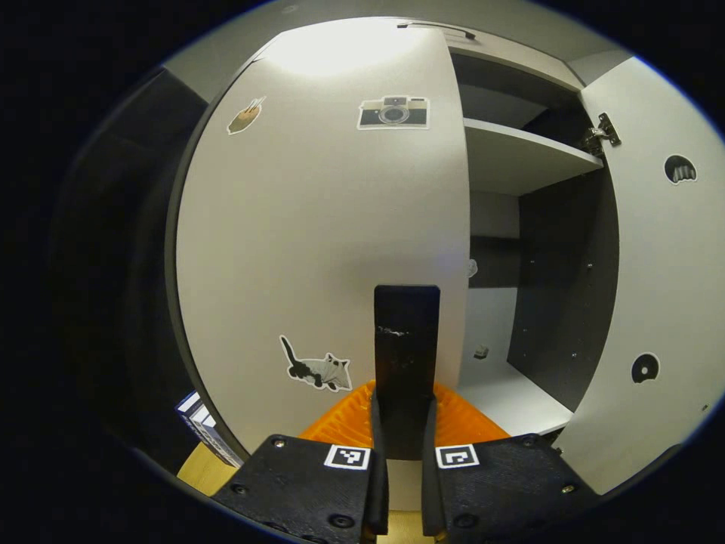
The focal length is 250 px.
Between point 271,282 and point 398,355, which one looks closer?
point 398,355

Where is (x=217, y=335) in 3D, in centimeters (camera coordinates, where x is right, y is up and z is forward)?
(-13.3, -6.2, 18.3)

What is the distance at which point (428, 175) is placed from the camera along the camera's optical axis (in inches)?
5.72

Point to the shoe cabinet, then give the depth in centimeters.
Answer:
(523, 150), 22.0 centimeters

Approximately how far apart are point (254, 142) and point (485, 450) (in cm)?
26.4

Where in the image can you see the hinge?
(602, 130)

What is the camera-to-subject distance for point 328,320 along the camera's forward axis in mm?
166

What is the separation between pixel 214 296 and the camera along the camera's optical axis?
0.590 feet

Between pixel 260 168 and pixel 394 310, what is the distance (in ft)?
0.53

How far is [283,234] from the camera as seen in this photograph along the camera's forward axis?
0.17m

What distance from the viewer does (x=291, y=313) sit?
0.558 feet

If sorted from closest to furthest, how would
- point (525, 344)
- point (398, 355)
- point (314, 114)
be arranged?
1. point (398, 355)
2. point (314, 114)
3. point (525, 344)

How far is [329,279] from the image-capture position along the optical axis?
16.3 centimetres

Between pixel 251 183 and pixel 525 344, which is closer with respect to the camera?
pixel 251 183

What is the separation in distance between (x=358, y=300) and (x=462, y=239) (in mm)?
83

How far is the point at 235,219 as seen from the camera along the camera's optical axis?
0.17 meters

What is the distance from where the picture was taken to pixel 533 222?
379 millimetres

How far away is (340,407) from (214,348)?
150 millimetres

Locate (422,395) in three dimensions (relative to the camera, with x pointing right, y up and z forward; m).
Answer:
(0.030, -0.077, 0.113)

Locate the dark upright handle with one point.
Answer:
[405, 348]
